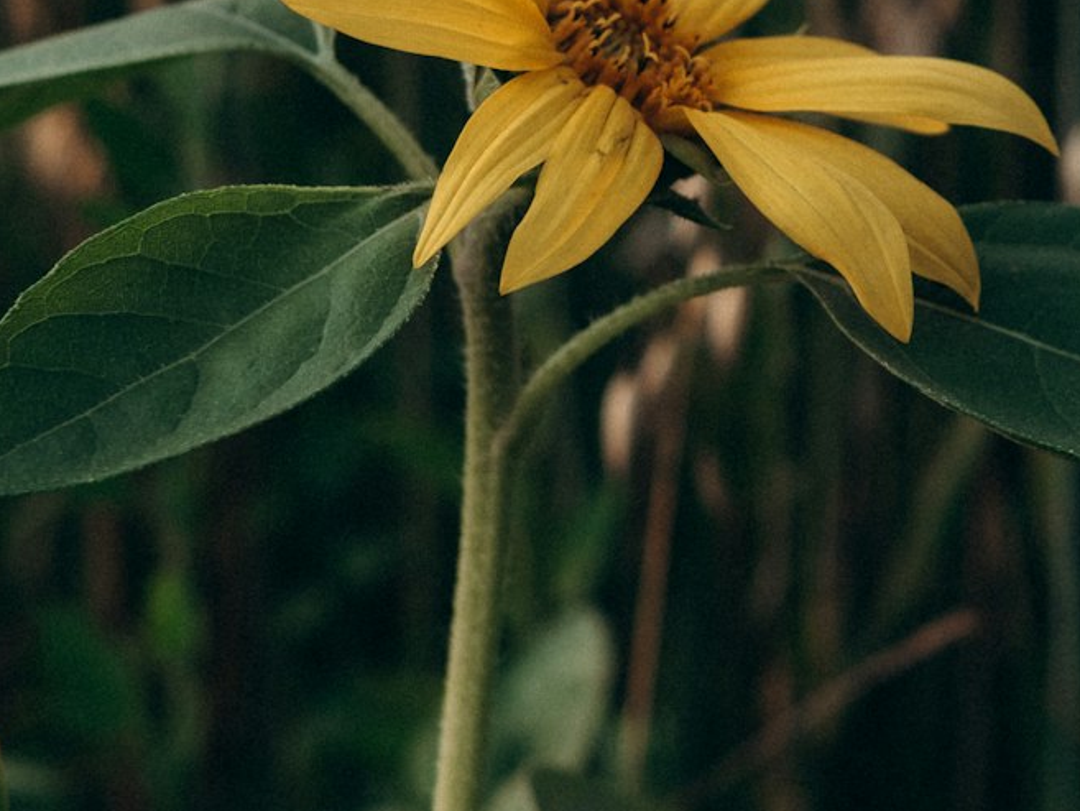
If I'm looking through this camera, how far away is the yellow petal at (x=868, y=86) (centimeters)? about 35.6 centimeters
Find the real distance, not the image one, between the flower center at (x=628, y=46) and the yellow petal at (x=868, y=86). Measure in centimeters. about 3.1 centimeters
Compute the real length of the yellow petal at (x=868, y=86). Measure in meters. about 0.041 meters
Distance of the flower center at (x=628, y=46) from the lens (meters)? about 0.364 meters
